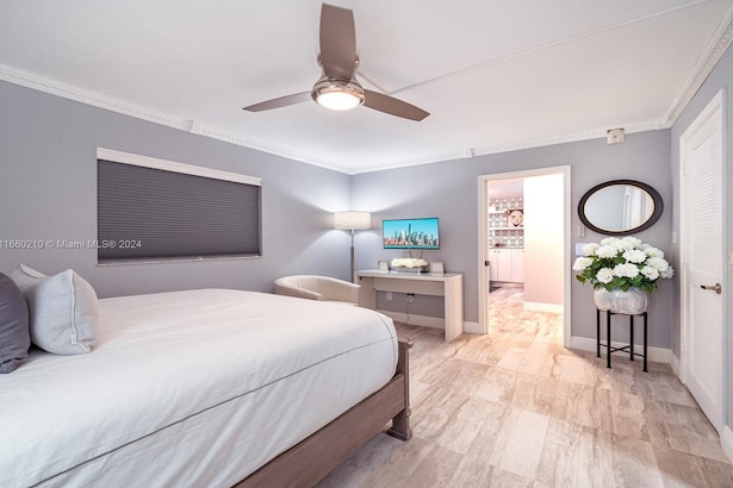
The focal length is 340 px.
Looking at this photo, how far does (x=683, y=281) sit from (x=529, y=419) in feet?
6.02

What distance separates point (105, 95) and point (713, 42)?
4.15 m

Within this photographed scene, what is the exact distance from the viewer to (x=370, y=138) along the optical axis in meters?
3.74

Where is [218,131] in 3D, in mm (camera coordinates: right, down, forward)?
(-1516, -1156, 3463)

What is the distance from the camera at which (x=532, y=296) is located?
5.63 m

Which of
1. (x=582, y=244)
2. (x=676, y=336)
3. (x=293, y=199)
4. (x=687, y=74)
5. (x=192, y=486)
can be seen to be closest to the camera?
(x=192, y=486)

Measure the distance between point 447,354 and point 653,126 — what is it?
301 centimetres

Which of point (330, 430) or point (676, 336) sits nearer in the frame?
point (330, 430)

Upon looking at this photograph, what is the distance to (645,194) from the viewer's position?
3266mm

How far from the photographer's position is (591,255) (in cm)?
316

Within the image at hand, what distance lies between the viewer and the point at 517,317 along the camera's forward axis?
516 cm

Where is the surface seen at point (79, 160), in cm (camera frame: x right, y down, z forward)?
(-222, -65, 262)

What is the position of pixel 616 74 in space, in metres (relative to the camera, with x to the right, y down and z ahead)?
(1.75, -1.19, 2.32)

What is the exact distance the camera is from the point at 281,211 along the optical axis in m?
4.15

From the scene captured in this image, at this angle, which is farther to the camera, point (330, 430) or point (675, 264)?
point (675, 264)

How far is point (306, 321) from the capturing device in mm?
1682

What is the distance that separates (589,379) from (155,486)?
10.4 ft

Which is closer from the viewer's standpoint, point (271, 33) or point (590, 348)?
point (271, 33)

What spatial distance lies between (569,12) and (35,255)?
3.70m

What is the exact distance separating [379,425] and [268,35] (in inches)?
89.3

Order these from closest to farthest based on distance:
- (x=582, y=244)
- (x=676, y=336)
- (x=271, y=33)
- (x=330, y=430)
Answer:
1. (x=330, y=430)
2. (x=271, y=33)
3. (x=676, y=336)
4. (x=582, y=244)

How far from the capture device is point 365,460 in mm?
1832

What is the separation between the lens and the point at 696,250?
2465 millimetres
